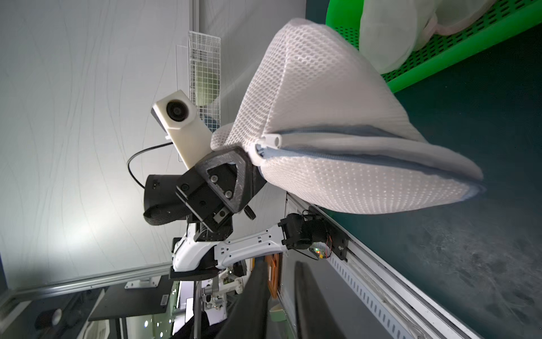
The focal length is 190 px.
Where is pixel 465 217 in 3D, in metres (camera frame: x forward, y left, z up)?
(0.280, -0.276, -0.073)

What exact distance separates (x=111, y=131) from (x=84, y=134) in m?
0.069

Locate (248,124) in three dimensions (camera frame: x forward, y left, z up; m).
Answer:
(0.146, 0.023, 0.029)

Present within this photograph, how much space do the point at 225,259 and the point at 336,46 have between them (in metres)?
0.525

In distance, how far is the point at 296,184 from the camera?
0.436ft

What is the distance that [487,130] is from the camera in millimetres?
259

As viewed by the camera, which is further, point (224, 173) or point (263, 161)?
point (224, 173)

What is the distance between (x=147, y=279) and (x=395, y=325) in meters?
0.818

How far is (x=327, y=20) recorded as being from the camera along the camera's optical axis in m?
0.438

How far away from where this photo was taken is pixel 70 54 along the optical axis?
552mm

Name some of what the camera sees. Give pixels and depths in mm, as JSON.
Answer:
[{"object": "zip", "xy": [273, 141], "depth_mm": 123}]

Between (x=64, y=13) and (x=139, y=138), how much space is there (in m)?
0.356

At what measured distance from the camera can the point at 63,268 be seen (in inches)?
24.96

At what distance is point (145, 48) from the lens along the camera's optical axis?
604mm

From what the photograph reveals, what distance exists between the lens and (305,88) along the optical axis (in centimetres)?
12.6

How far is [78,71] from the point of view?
0.563 meters

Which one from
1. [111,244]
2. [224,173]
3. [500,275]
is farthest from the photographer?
[111,244]

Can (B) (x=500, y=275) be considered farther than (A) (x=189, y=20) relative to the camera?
No
